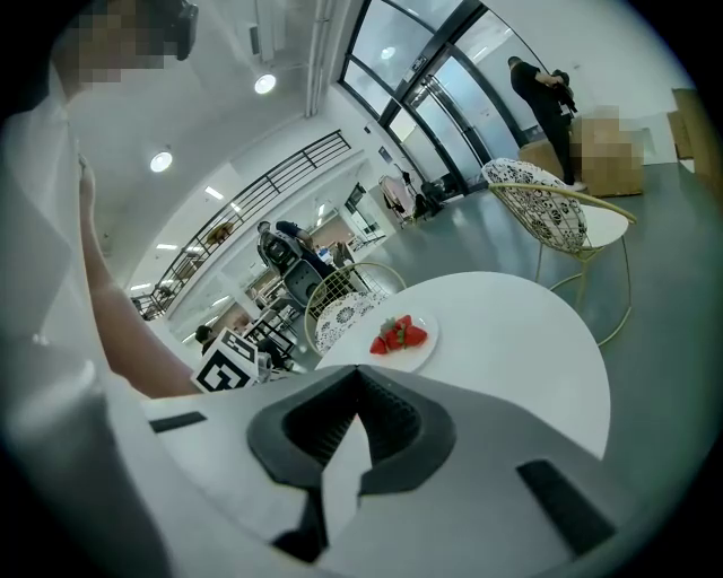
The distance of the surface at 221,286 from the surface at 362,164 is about 17.9 ft.
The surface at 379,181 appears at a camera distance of 14.0 ft.
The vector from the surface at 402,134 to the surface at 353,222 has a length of 9.6 ft.
